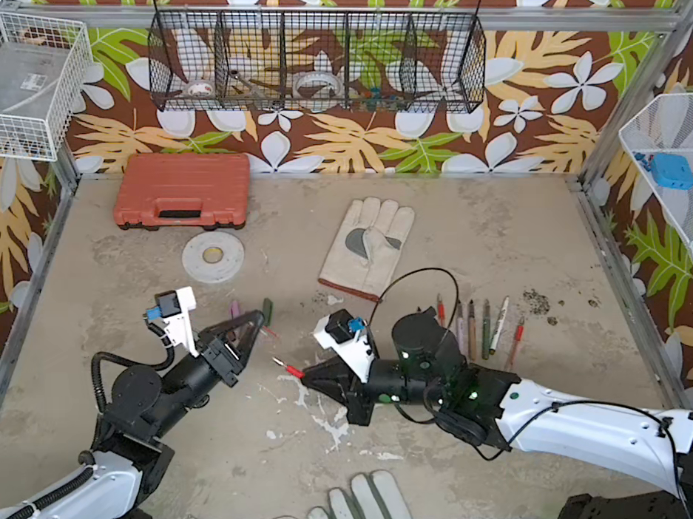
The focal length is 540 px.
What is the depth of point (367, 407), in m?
0.700
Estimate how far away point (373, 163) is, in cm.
124.4
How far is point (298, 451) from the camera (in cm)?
85.7
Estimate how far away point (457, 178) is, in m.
1.238
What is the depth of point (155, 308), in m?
0.706
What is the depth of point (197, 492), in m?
0.818
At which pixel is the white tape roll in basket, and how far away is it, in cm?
(322, 87), 109.2 cm
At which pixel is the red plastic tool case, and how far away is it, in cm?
(208, 191), 116.1 cm
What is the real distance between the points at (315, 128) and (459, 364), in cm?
66.4
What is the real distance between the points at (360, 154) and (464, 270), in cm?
35.1
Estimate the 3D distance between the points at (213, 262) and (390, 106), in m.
0.452
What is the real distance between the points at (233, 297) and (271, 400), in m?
0.215
